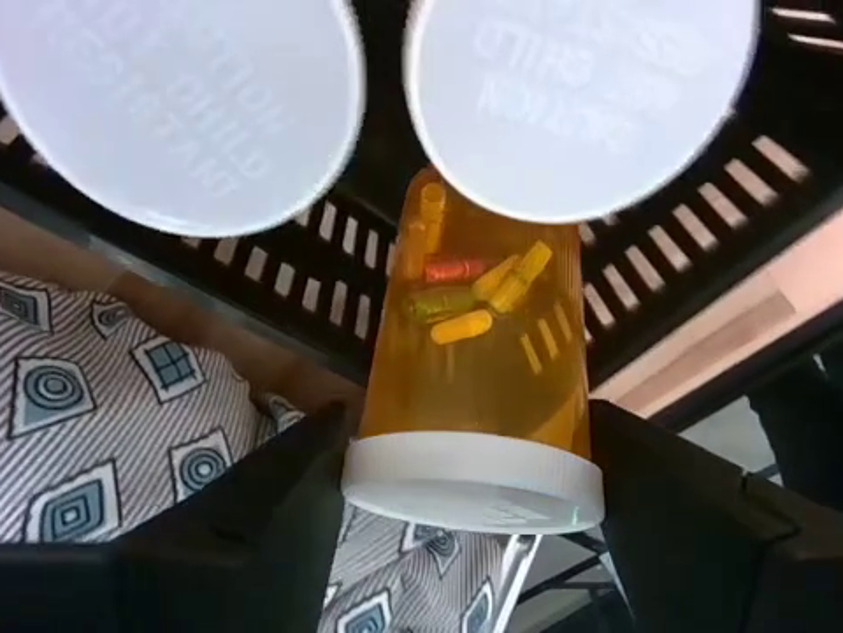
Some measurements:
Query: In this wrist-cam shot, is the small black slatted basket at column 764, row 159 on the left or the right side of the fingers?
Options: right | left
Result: right
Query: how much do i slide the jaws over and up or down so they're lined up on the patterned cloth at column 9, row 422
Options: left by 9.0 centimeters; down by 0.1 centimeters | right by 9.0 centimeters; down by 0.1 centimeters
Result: left by 9.0 centimeters; down by 0.1 centimeters
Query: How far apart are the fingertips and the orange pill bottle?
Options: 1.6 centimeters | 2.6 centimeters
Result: 2.6 centimeters
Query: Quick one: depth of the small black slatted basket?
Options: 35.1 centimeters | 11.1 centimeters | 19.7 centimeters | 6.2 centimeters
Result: 11.1 centimeters
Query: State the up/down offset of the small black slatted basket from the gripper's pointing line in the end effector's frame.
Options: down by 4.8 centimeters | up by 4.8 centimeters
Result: up by 4.8 centimeters
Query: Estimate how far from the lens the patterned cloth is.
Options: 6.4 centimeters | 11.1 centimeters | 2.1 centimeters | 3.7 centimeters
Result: 11.1 centimeters
